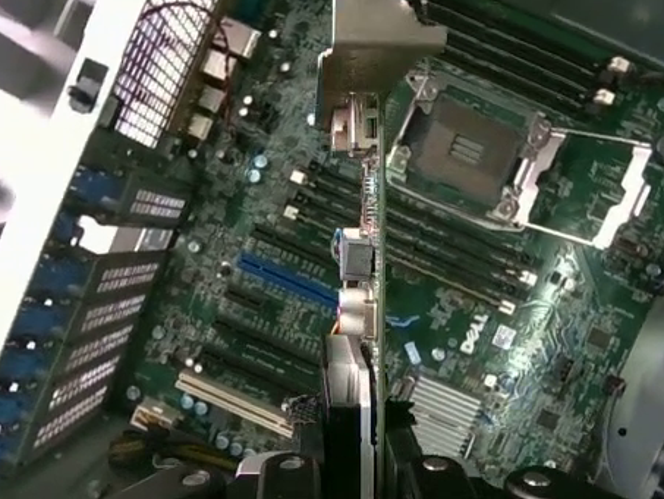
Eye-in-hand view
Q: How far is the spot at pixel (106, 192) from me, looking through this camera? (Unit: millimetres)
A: Roughly 248 millimetres from the viewpoint.
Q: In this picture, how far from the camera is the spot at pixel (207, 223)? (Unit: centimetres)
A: Looks like 35.8 centimetres.
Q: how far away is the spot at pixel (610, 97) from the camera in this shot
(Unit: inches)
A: Roughly 13.2 inches.
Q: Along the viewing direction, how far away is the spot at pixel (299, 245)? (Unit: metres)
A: Close to 0.351 metres.
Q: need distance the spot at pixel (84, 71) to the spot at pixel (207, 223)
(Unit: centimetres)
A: Roughly 15.8 centimetres in a straight line.
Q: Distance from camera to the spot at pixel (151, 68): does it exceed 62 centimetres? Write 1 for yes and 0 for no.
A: 0
